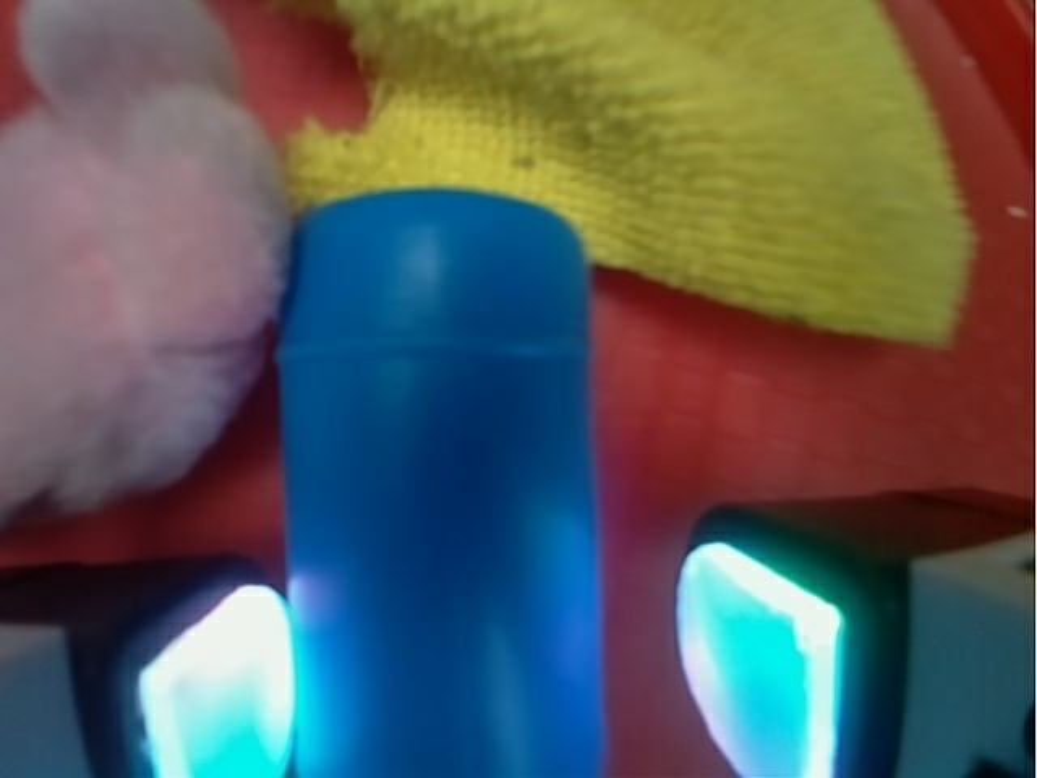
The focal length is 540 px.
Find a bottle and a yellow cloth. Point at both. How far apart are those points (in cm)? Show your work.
Bottle: at (444, 579), depth ≈ 4.2 cm
Yellow cloth: at (739, 153), depth ≈ 5.4 cm
Difference across the image ≈ 4.9 cm
Depth difference = 5.4 − 4.2 = 1.2 cm
Distance = √(difference across the image² + depth difference²) = √(4.9² + 1.2²) = 5.0 cm
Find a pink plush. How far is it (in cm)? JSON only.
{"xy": [146, 226], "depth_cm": 4.2}
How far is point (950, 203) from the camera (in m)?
0.06
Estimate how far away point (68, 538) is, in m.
0.07
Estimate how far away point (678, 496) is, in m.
0.07
